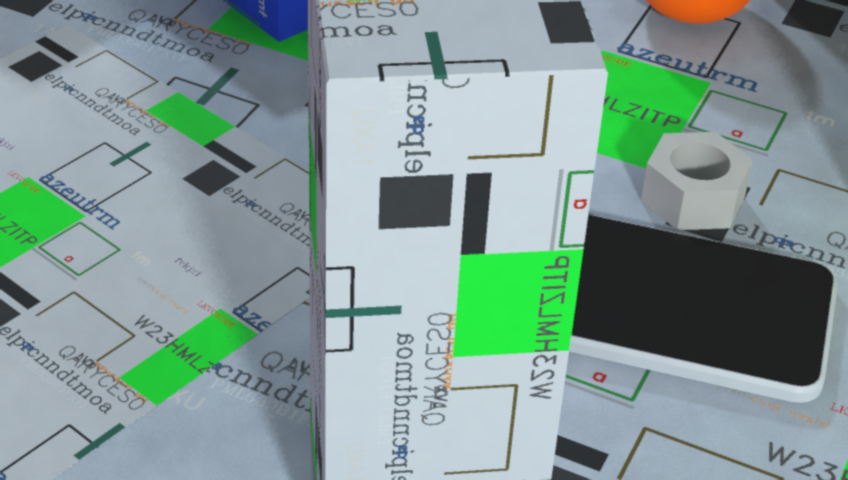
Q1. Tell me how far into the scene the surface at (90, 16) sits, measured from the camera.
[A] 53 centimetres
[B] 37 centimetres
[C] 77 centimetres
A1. [C] 77 centimetres

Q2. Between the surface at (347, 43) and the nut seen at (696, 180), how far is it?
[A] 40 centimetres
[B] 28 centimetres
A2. [B] 28 centimetres

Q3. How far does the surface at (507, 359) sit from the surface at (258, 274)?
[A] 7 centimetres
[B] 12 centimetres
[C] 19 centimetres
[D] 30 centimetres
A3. [C] 19 centimetres

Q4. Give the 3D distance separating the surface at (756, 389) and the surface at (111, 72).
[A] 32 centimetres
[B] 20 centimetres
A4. [A] 32 centimetres

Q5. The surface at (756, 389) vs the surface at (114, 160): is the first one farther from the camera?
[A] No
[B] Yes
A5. [A] No

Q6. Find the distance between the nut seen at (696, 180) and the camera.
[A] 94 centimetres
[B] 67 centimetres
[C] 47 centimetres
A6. [B] 67 centimetres

